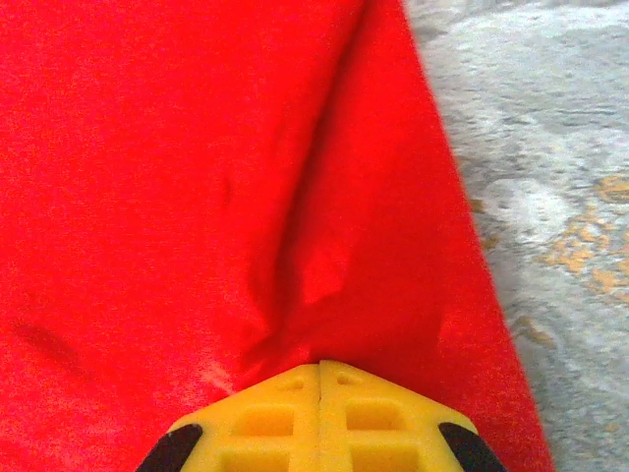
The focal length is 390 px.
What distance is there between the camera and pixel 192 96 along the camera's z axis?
3.77 inches

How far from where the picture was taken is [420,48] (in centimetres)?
8.6

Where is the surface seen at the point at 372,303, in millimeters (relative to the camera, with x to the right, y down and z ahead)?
(12, 14, 83)

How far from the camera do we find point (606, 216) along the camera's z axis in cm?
7.6

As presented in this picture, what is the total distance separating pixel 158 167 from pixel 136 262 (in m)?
0.026

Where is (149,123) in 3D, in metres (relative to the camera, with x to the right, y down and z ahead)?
(-0.044, -0.030, 0.101)

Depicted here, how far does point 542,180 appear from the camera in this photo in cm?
8.0

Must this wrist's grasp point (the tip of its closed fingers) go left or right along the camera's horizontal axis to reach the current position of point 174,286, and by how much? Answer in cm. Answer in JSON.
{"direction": "left", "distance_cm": 3.8}

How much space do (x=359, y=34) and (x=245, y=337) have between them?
72mm

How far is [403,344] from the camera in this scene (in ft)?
0.267

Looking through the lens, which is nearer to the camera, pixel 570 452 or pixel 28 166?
pixel 570 452

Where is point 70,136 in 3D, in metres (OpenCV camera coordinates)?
(-0.070, -0.029, 0.108)

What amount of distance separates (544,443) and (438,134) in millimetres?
69

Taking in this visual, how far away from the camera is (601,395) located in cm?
7.9

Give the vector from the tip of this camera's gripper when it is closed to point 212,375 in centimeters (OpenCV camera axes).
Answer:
(-2.7, 0.0, 0.3)

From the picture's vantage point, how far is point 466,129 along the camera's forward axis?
84 mm

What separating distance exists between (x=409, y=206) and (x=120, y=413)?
9.6 centimetres

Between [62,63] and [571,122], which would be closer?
[571,122]

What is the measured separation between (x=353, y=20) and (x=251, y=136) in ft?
0.108

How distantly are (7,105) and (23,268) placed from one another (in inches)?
1.95

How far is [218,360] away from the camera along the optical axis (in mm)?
95

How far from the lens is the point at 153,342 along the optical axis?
0.102m

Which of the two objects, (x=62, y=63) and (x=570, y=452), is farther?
(x=62, y=63)

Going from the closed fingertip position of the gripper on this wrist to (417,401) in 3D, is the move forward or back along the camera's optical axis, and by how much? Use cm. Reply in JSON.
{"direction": "back", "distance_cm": 2.3}

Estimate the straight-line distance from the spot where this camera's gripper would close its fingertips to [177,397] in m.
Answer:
0.040
